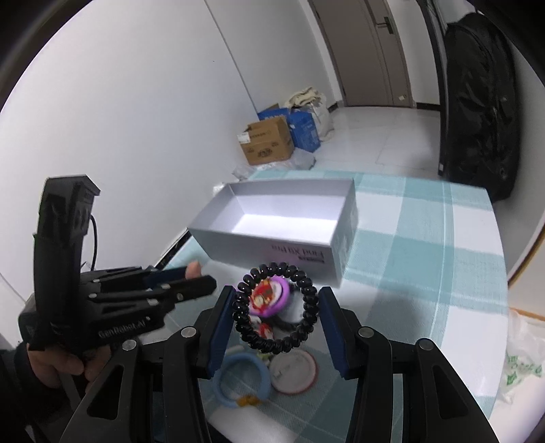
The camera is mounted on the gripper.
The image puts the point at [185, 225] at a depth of 105.4 centimetres.
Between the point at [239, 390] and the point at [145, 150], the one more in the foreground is the point at [239, 390].
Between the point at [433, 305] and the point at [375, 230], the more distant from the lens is the point at [375, 230].
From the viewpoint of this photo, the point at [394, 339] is 13.6 centimetres away.
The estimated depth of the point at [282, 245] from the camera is 17.6 centimetres.
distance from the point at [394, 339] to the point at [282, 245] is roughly 12.5 centimetres
